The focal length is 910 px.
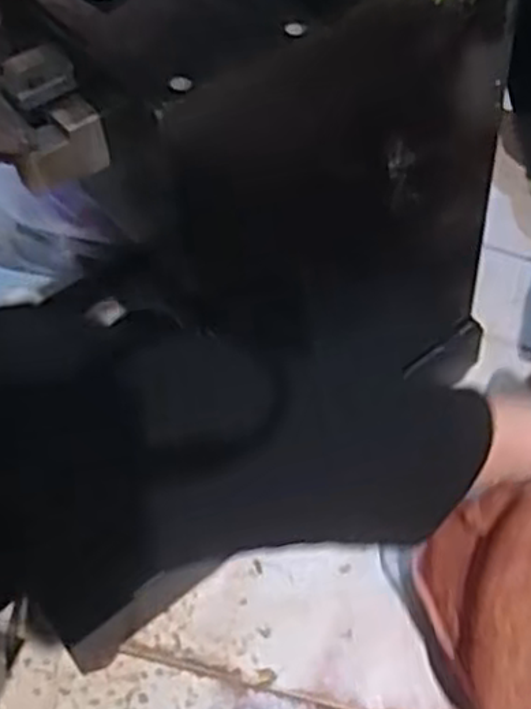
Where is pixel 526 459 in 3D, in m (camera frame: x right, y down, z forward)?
(0.133, 0.053, 0.454)

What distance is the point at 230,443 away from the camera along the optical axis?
372 millimetres

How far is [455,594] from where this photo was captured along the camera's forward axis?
549 millimetres

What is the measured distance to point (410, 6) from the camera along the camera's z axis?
0.666m

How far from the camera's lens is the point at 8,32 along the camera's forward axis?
447 mm

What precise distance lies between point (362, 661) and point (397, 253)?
281 mm

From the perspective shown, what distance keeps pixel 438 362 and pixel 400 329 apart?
1.50 inches

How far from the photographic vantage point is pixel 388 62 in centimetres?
65.5

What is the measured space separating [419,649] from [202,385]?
32.9 centimetres

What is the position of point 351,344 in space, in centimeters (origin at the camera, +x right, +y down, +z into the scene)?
(6.7, -0.9, 69.1)

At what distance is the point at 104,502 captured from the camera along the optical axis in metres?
0.340

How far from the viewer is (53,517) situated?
0.329 meters

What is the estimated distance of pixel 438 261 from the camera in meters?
0.667

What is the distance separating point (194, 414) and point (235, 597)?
12.38 inches

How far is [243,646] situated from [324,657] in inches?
2.08

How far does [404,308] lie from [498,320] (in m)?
0.102

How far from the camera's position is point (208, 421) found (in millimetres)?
362

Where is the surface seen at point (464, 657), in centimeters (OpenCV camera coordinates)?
(11.5, 17.1, 52.8)
